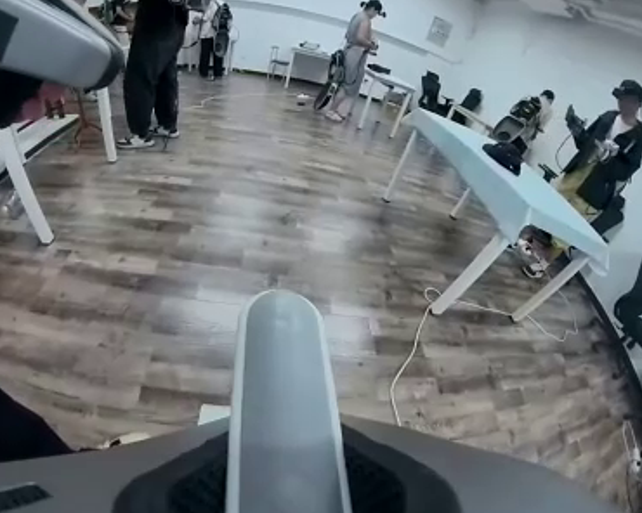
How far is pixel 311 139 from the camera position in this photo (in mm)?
2740

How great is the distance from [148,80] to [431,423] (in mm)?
2702

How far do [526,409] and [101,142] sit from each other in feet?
11.83

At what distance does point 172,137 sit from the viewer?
6.765 ft

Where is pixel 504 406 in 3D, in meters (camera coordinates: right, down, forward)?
(0.965, 0.741, 1.093)

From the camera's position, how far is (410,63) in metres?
4.75

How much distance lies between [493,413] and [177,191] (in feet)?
7.21

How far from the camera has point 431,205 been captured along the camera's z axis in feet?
7.83

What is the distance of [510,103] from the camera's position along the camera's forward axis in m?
3.62

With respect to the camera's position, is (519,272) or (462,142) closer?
(462,142)

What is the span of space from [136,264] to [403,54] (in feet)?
19.79

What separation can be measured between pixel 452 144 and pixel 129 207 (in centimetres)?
187.8

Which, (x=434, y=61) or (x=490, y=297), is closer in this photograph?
(x=490, y=297)

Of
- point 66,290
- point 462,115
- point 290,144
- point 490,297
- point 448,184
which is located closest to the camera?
point 66,290

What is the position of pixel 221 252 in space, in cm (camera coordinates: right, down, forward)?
(-50.7, -2.8, 127.9)

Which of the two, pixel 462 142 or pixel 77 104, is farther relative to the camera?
pixel 77 104

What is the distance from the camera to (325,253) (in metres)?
1.49

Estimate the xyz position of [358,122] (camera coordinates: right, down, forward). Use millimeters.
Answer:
(575, -2002, 3743)

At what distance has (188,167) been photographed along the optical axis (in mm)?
1768

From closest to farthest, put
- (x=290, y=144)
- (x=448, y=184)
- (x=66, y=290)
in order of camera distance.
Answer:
(x=66, y=290) → (x=290, y=144) → (x=448, y=184)

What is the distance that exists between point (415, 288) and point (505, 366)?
2.312 feet

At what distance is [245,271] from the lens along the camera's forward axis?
1235mm

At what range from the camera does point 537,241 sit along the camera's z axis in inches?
103.98
